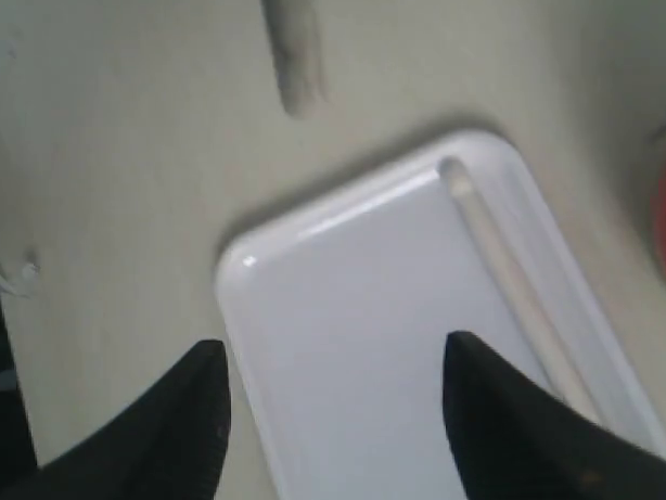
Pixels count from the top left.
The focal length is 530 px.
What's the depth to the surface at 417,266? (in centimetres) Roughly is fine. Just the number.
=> 30
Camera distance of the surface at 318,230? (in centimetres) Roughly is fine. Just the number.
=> 32
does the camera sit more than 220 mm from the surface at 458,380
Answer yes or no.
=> no
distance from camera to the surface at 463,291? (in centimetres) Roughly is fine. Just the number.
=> 30
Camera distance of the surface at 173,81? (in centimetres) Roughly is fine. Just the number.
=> 36
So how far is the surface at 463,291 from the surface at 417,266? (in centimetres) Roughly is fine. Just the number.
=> 3
